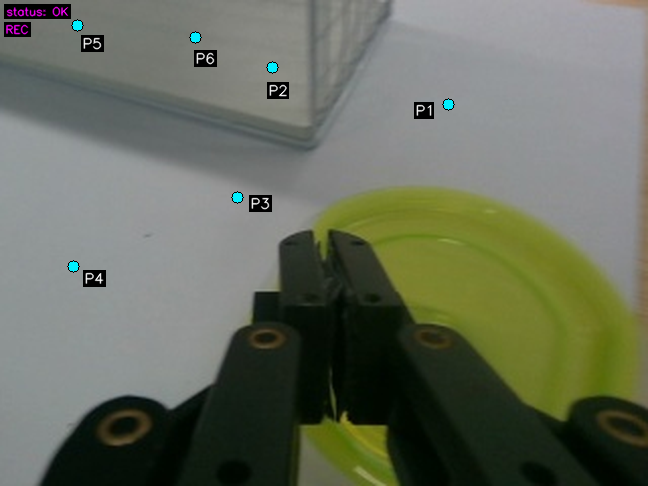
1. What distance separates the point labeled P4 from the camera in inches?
8.5 inches
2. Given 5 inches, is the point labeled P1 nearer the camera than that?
No
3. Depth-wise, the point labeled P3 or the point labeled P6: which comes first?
The point labeled P3
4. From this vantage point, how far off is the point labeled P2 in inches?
11.3 inches
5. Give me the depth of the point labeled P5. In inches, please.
12.7 inches
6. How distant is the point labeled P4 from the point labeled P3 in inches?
3.7 inches
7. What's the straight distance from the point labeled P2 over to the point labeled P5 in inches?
6.6 inches
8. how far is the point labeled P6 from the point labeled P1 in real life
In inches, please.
7.2 inches
